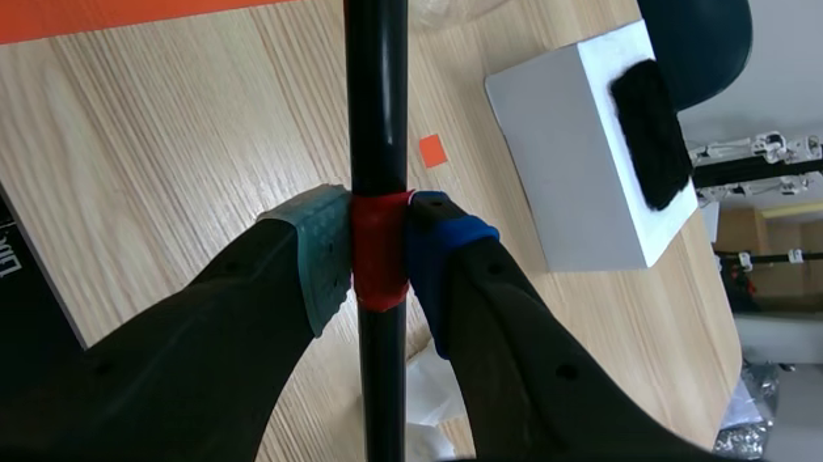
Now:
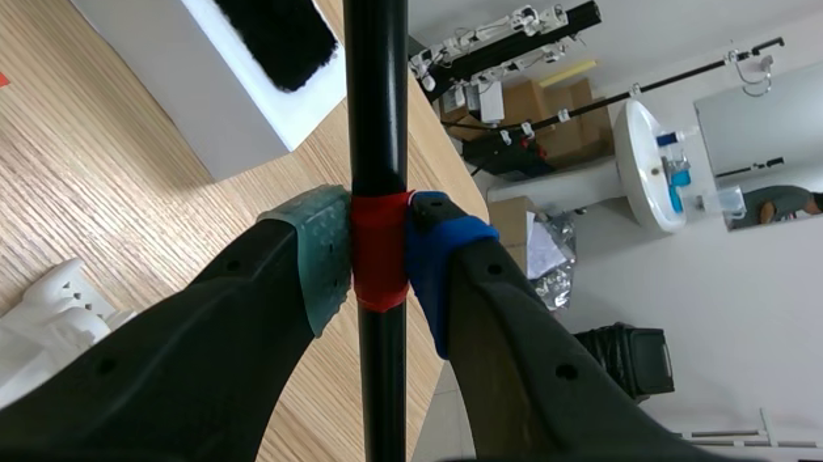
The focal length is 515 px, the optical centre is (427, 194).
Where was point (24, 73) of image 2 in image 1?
[456, 156]
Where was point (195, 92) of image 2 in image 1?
[570, 193]
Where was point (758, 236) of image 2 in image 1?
out of view
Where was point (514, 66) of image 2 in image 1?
[740, 189]
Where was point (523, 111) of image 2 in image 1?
[739, 239]
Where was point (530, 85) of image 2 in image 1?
[751, 213]
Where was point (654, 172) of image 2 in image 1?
out of view
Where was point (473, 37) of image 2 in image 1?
[703, 152]
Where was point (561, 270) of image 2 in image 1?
[753, 429]
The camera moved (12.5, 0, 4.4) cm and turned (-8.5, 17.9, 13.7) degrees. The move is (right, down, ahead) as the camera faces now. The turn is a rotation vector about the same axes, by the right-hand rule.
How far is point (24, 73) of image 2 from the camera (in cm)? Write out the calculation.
Match in image 1: (456, 156)
Lens distortion: too large to triangulate
Estimated depth ≈ 27.8 cm
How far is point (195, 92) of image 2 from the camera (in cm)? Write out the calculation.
Match in image 1: (570, 193)
Lens distortion: small
Corrected for the turn = (570, 193) rotated by (8.5, -17.9, -13.7) degrees = (394, 103)
Disparity in x = 394 - 195 = 199 px
Pixels from centre = 394 - 427 = -33 px
Depth = (focal length * move right - pixels from centre * move ahead) / disparity = (515 * 12.5 - (-33) * 4.4) / 199 = (6437.5 - (-145.2)) / 199 = 6582.7 / 199 = 33.1 cm
